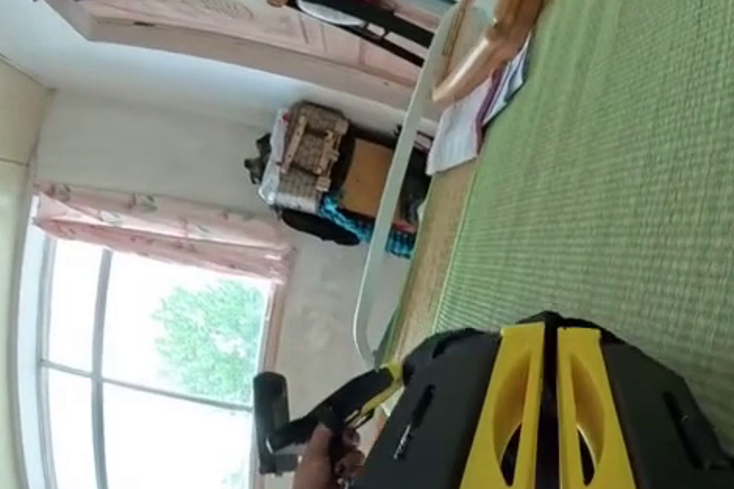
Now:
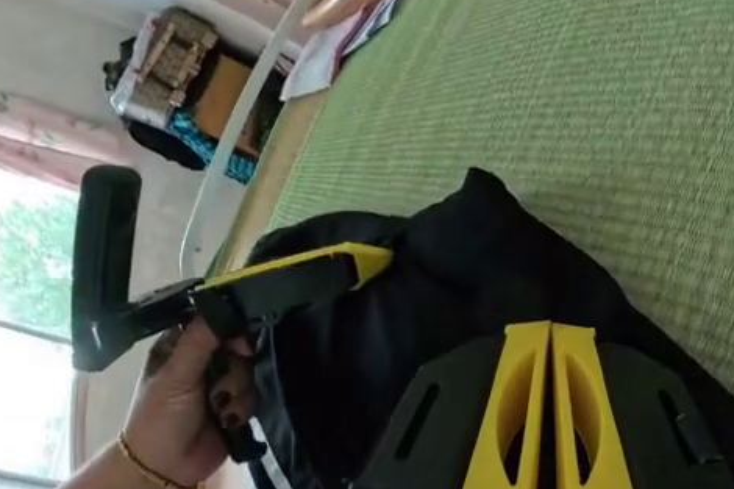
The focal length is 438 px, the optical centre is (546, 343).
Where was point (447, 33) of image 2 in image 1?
[591, 87]
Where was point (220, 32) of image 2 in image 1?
[352, 118]
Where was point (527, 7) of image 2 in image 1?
[671, 48]
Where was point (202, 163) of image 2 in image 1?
[358, 240]
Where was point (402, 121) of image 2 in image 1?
[566, 182]
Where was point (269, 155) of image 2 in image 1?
[427, 227]
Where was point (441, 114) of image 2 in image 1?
[608, 171]
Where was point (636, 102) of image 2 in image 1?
out of view
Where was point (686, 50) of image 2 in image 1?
out of view
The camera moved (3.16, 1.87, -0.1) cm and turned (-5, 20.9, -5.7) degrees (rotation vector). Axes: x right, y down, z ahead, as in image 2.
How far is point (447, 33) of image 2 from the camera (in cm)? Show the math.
Same point in image 1: (591, 87)
Lens distortion: too large to triangulate
Estimated depth ≈ 38.3 cm
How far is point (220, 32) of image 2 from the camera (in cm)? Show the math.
Same point in image 1: (352, 118)
Lens distortion: too large to triangulate
Estimated depth ≈ 157.0 cm
